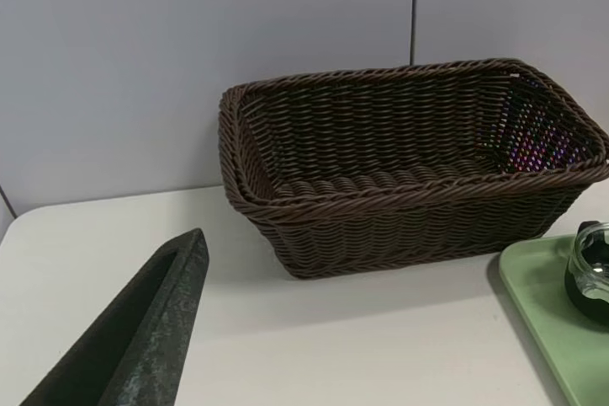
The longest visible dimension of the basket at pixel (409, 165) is 28.9 centimeters.
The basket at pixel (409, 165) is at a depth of 55.8 centimeters.
